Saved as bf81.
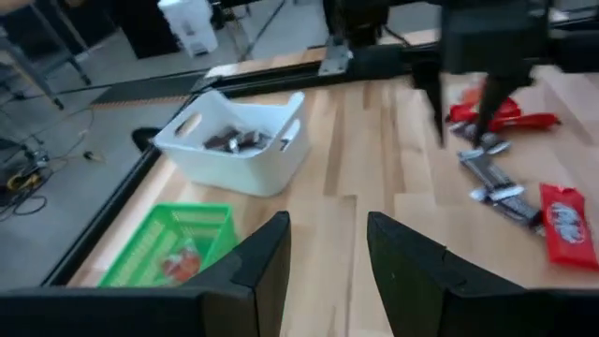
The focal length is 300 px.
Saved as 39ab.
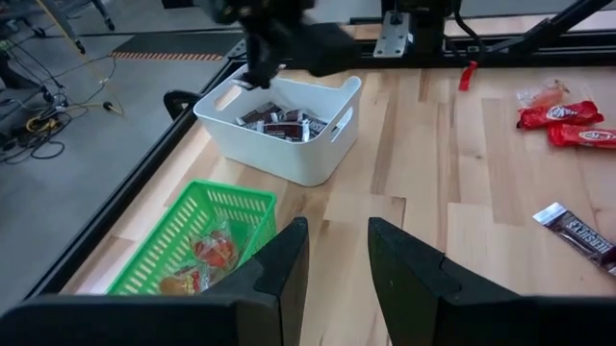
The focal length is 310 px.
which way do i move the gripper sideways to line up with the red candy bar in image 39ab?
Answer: Right
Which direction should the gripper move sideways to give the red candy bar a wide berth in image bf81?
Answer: Left
